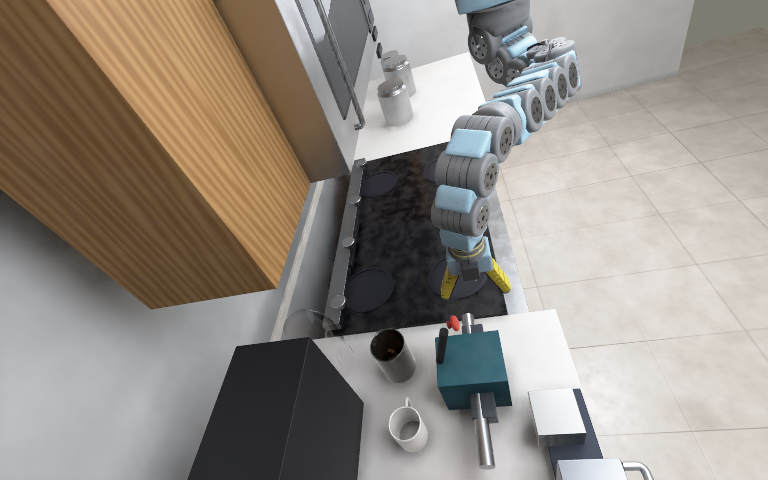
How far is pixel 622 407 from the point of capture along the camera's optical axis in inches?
66.27

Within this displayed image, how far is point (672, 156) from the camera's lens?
2.664 meters

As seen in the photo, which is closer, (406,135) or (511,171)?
(406,135)

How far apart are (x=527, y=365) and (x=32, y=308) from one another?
3.855 feet

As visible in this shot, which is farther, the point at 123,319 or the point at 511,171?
the point at 511,171

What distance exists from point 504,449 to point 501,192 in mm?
2297

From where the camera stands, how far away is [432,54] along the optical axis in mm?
3306

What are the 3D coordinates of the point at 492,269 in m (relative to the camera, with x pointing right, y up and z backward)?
(0.208, -0.057, -0.713)

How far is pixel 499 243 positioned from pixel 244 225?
1.068 m

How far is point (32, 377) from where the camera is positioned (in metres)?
0.738

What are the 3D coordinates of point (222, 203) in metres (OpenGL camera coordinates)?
(-0.259, 0.059, -0.598)

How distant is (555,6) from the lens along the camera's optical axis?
118.39 inches

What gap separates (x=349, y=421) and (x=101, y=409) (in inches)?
22.79

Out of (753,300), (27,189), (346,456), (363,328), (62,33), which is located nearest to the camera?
(62,33)

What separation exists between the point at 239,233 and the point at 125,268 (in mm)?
250

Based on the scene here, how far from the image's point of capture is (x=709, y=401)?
1.603m

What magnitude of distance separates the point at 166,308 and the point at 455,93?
6.675 feet

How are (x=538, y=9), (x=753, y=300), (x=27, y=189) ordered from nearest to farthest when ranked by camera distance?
(x=27, y=189) < (x=753, y=300) < (x=538, y=9)

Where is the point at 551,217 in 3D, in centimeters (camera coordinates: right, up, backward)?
(117.1, 15.7, -260.2)

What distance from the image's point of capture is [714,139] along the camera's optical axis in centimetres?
265.7

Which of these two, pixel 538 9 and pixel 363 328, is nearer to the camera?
pixel 363 328

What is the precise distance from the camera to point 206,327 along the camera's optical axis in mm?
1208

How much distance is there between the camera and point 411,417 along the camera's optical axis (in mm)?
1013
